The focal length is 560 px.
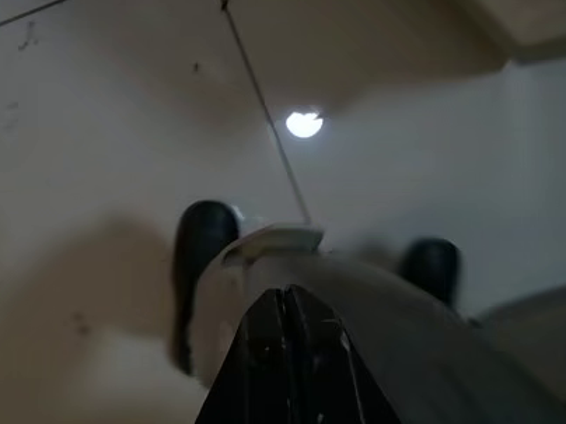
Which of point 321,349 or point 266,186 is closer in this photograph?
point 321,349

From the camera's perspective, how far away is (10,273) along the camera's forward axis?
1.855 ft

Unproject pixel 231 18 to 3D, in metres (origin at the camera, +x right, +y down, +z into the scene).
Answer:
(-0.054, -0.203, 0.596)

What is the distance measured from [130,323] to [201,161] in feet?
0.618

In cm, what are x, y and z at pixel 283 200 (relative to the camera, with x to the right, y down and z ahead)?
(0.0, -1.2, 61.0)

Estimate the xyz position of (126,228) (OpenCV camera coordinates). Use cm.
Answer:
(-16.5, 1.8, 58.3)

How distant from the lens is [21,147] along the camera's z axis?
0.565 m

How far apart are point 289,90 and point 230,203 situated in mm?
136

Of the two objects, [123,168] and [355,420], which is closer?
[355,420]

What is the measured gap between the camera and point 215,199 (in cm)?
59.8

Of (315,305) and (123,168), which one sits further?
(123,168)

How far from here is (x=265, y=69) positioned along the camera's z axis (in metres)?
0.602

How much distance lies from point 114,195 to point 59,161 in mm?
66

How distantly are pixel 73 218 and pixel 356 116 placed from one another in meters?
0.320

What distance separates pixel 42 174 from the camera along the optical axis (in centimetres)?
56.8

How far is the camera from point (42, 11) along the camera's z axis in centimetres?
56.4

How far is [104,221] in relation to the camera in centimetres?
57.9

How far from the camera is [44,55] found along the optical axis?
564mm

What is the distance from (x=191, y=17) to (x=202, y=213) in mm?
205

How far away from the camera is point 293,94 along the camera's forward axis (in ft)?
1.993

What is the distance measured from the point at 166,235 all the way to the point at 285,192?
0.136m
